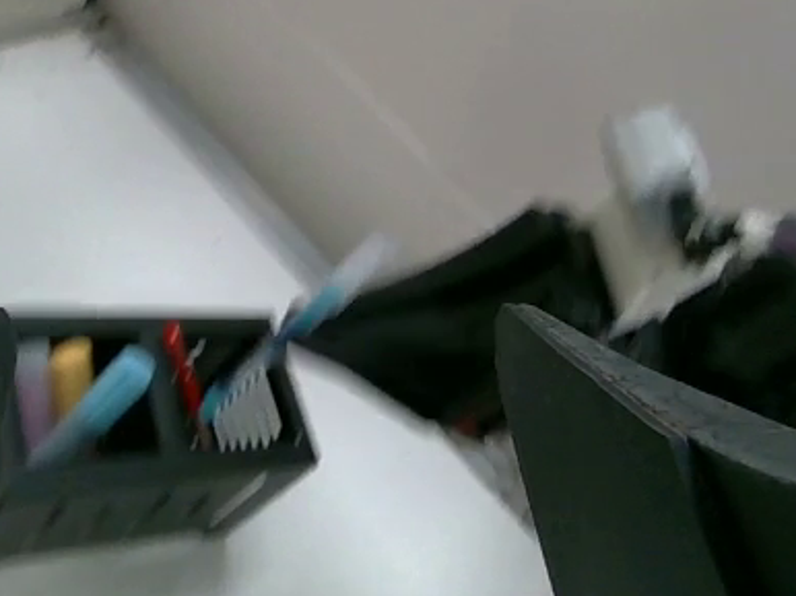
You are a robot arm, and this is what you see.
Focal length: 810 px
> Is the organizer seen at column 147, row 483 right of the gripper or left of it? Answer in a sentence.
Aligning the TCP with the organizer seen at column 147, row 483 requires a shift to the left.
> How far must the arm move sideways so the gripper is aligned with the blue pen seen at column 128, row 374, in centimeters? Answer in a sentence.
Taken left-right from the claw, the blue pen seen at column 128, row 374 is located 7.9 cm left.
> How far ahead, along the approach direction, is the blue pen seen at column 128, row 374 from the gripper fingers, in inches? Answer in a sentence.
Along the tool axis, the blue pen seen at column 128, row 374 sits beyond the tool tip by 5.4 in.
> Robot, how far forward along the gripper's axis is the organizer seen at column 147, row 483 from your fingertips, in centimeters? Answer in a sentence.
Along the gripper's pointing direction, the organizer seen at column 147, row 483 lies ahead of the fingertips by 8.6 cm.
